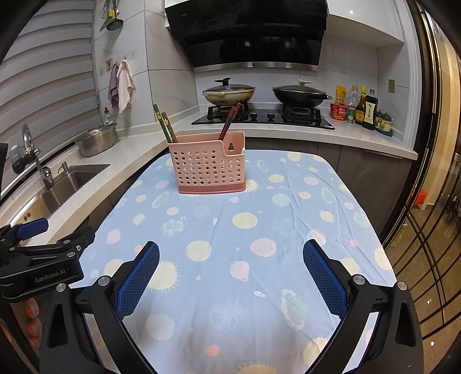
To place the pink perforated utensil holder near <207, 164> at the wok near <298, 96>, would a person move it down or up in the picture? up
In this gripper camera view, is the pink perforated utensil holder near <207, 164> narrow enough to fit between fingers that open to 30 cm? Yes or no? yes
For a robot that picked up the pink perforated utensil holder near <207, 164>, which way would it carry it to reach the wok near <298, 96>, left or right in the frame? right
Does moving the pink perforated utensil holder near <207, 164> to where the wok near <298, 96> is mean moving it farther from the camera or closer to the camera? farther
